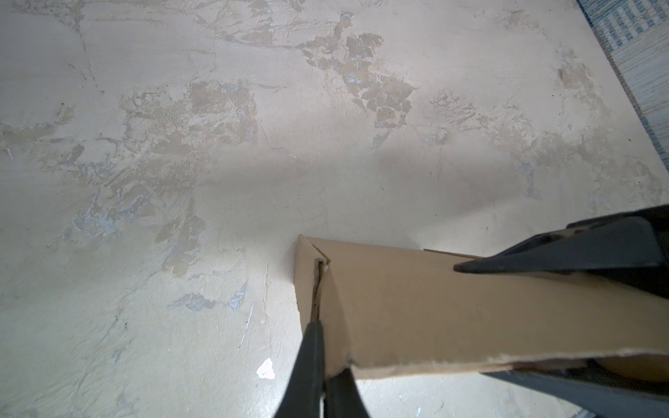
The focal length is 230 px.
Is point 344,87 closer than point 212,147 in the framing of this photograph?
No

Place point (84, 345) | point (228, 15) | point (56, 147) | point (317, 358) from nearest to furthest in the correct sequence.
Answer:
point (317, 358) < point (84, 345) < point (56, 147) < point (228, 15)

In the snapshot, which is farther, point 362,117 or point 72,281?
point 362,117

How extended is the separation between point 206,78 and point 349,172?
0.671 feet

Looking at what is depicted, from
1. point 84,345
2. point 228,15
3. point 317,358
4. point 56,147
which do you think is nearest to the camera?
point 317,358

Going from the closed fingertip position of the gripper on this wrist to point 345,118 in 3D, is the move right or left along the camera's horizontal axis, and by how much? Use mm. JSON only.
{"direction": "right", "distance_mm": 33}

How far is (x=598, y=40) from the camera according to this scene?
0.463m

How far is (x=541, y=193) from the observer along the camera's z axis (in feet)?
1.144

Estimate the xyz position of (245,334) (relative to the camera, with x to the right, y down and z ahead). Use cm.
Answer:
(-7.5, 12.5, 23.5)

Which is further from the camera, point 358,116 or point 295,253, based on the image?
point 358,116

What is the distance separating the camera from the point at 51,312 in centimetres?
20.9

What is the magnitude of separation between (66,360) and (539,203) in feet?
1.891

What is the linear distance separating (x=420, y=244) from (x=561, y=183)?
269 millimetres

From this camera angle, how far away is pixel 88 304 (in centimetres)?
21.6

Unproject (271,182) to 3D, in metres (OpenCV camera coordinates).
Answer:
(-0.057, -0.021, 0.273)

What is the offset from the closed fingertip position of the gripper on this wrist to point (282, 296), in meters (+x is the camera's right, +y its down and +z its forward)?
(-0.041, 0.043, 0.155)

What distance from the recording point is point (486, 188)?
33.1 centimetres

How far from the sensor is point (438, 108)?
346mm

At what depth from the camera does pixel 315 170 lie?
287mm

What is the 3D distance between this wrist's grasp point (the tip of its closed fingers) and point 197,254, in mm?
195

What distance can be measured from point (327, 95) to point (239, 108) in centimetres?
11.4

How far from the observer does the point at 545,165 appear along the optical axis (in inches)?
14.28

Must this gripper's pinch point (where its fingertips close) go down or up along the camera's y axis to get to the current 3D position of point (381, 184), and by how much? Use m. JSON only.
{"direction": "up", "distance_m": 0.072}

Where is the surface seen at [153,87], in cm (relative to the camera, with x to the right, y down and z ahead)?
(-19.3, -12.4, 27.1)

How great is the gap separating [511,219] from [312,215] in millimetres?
283

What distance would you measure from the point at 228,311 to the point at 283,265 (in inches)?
2.65

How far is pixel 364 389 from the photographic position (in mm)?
245
